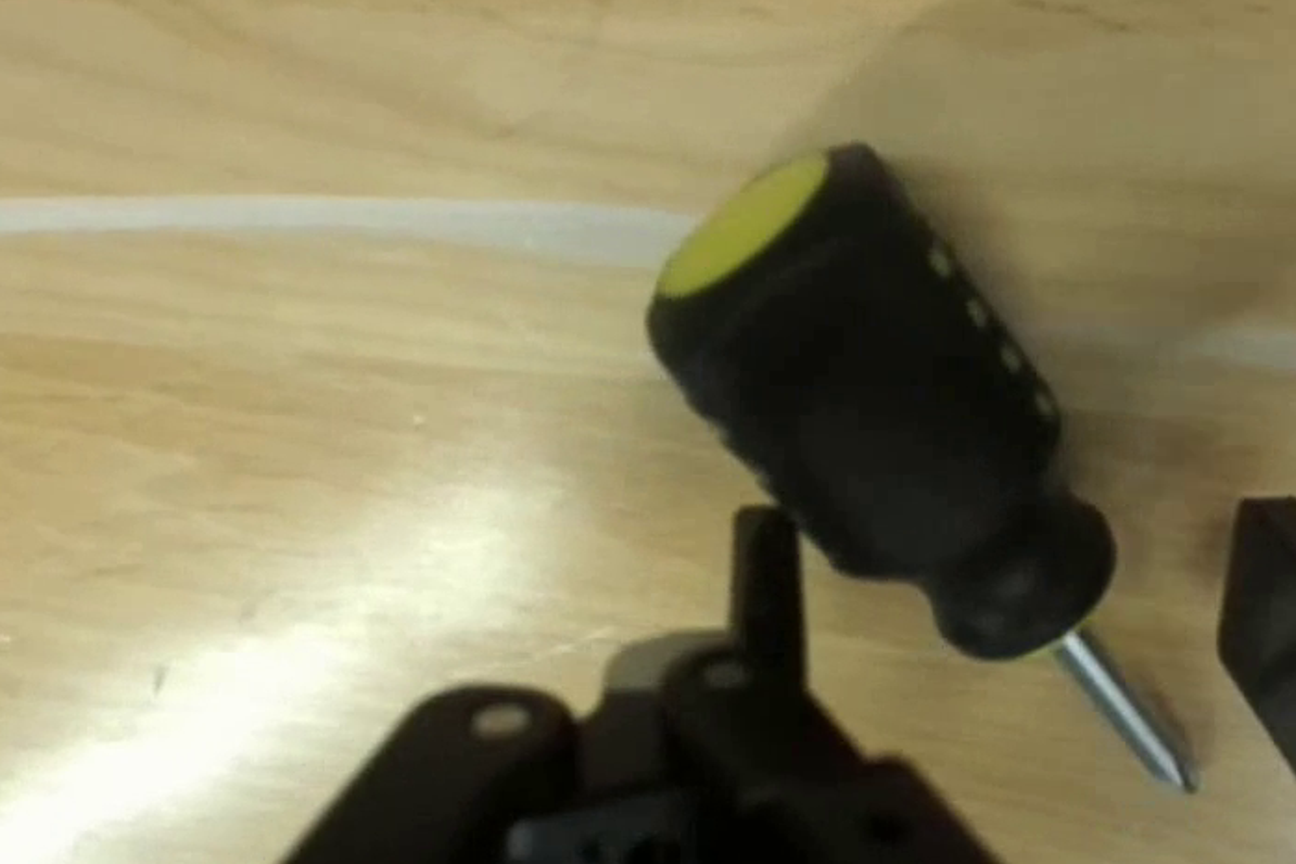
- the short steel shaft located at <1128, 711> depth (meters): 0.186
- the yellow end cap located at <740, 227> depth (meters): 0.155
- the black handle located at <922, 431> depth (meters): 0.154
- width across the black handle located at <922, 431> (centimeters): 3.3
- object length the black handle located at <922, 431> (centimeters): 6.6
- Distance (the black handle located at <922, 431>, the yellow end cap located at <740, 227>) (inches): 1.2
